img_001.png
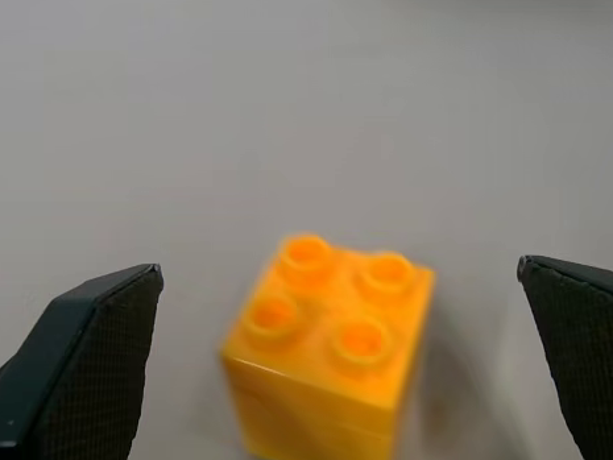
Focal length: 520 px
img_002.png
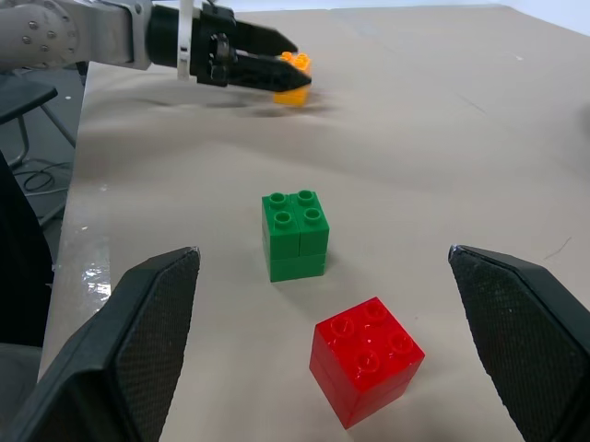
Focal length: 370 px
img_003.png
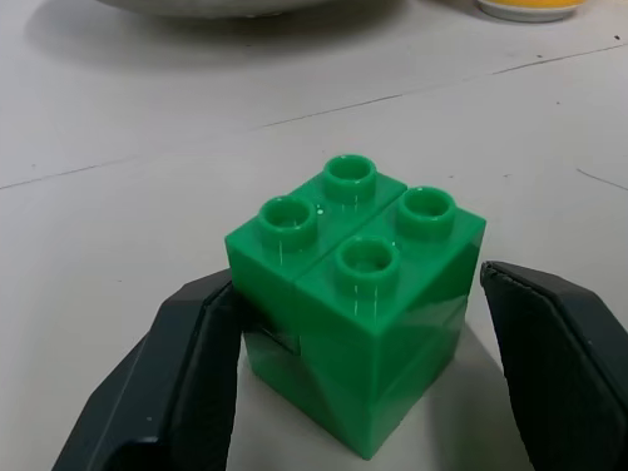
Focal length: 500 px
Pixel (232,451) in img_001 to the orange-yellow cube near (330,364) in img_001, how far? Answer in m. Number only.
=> 0.033
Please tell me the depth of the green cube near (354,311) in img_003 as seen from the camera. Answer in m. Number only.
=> 0.073
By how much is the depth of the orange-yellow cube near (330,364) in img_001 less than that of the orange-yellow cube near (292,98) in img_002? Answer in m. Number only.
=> 0.261
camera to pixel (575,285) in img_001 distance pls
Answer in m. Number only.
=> 0.084
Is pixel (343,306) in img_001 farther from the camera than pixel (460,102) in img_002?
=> Nope
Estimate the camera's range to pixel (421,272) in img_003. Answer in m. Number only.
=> 0.079
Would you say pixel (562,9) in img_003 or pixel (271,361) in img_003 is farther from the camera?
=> pixel (562,9) in img_003
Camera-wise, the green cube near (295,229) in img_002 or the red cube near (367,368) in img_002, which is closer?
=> red cube
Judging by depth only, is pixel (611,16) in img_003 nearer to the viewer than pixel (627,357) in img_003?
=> Nope
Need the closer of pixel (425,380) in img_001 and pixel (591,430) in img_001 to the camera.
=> pixel (591,430) in img_001
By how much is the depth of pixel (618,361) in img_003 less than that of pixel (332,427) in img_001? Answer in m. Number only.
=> 0.032
